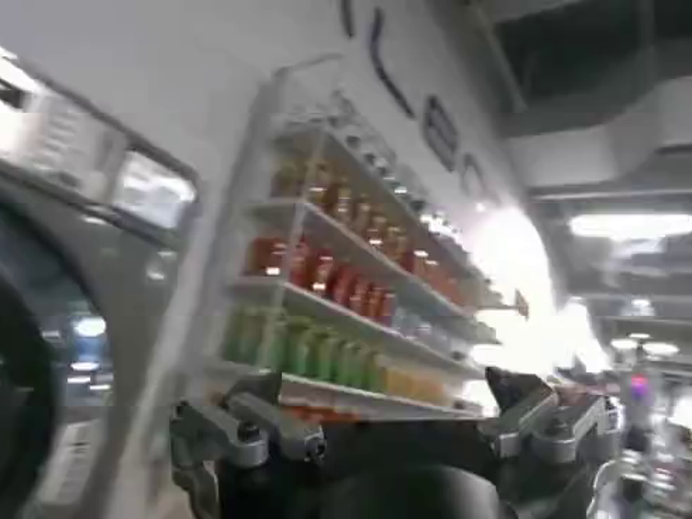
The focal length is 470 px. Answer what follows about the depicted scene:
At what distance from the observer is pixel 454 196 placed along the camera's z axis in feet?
12.010

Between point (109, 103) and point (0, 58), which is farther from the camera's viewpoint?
point (109, 103)

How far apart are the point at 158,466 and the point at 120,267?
1210 millimetres

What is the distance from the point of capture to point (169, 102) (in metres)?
1.633

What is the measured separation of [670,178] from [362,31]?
151.10 inches

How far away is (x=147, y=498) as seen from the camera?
5.114 ft

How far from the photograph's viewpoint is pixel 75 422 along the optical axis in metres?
0.637

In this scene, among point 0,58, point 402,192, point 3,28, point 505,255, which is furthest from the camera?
point 505,255

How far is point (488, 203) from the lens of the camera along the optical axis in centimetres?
430.9

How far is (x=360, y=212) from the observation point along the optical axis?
2.111m

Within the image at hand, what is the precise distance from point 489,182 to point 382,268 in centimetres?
250.4

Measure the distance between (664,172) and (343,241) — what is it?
4.336 meters

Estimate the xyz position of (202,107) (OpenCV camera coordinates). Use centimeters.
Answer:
(-52.5, -55.4, 174.2)

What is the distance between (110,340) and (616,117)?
14.360ft

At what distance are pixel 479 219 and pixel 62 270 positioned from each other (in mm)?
3878

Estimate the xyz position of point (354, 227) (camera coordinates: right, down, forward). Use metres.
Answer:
(0.040, -0.140, 2.092)

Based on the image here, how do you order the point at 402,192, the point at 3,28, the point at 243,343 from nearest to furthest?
1. the point at 3,28
2. the point at 243,343
3. the point at 402,192

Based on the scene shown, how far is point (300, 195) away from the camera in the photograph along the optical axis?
180.2cm

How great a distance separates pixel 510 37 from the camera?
13.755 ft

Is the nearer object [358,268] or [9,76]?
[9,76]

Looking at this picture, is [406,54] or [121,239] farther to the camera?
[406,54]

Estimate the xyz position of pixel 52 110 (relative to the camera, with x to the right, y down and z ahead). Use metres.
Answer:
(-0.354, -0.180, 0.580)

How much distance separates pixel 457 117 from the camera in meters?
3.690
